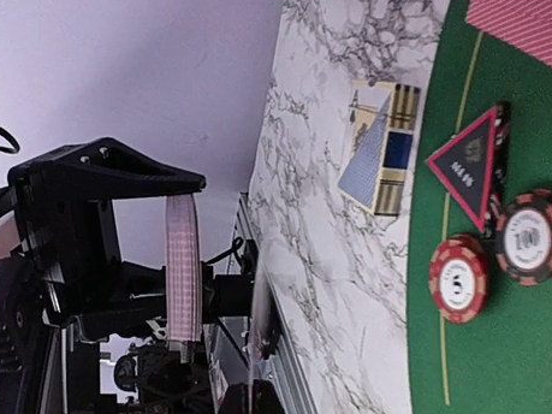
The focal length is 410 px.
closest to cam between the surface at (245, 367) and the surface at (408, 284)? the surface at (408, 284)
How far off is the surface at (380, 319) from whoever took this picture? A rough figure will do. approximately 29 centimetres
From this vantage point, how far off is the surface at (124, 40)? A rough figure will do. approximately 56 centimetres
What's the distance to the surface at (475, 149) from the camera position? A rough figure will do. approximately 19 centimetres
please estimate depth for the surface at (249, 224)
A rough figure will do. approximately 69 centimetres
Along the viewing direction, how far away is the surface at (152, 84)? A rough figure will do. approximately 61 centimetres
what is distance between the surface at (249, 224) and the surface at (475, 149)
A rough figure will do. approximately 52 centimetres
